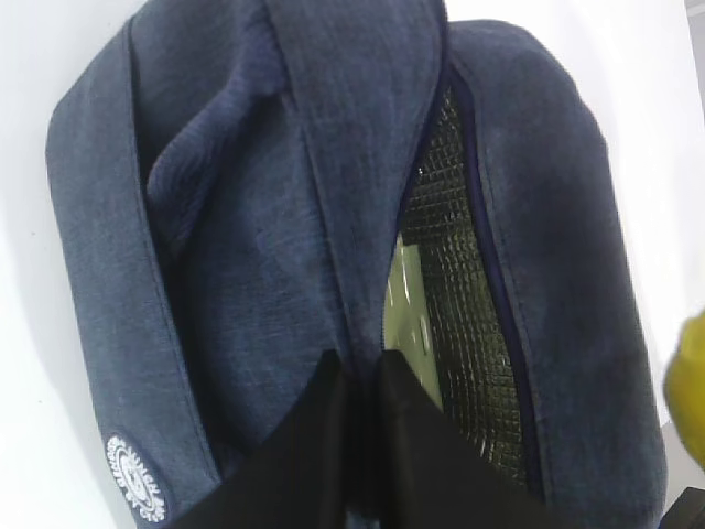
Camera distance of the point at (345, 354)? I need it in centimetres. Close to 10.6 cm.
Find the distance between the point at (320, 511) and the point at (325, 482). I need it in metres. ~0.007 m
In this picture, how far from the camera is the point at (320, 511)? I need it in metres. 0.064 m.
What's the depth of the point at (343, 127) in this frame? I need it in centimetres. It's roughly 10.1 cm from the lens.
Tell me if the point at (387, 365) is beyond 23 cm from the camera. No
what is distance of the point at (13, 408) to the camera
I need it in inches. Roughly 9.5 in.
